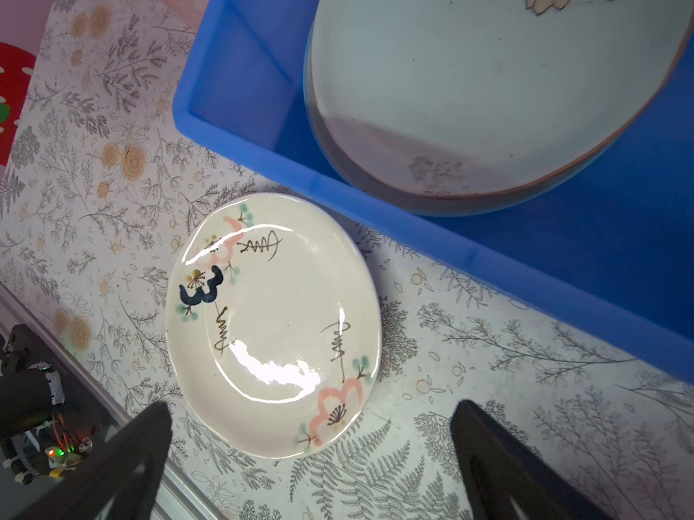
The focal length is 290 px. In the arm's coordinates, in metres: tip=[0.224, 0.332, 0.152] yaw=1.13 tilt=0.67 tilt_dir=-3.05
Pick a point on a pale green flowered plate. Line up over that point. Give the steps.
Pale green flowered plate: at (486, 99)
Spot straight below the gripper: (372, 345)
Error right in the image ≈ 0.075 m
Error up in the image ≈ 0.144 m
Image right, in the arm's axes = (cos(yaw), sin(yaw)) = (cos(1.13), sin(1.13)) = (0.427, 0.904)
Image up, in the arm's axes = (-sin(yaw), cos(yaw)) = (-0.904, 0.427)
Move = error right · image right + error up · image up = 0.075 · (0.427, 0.904) + 0.144 · (-0.904, 0.427) = (-0.098, 0.129) m
New position = tip + move = (0.224, 0.332) + (-0.098, 0.129) = (0.126, 0.461) m
Distance to move = √((-0.098)² + 0.129²) = 0.162 m
Lined up before the move (within 0.02 m)? 0.162 ≥ 0.02, so no
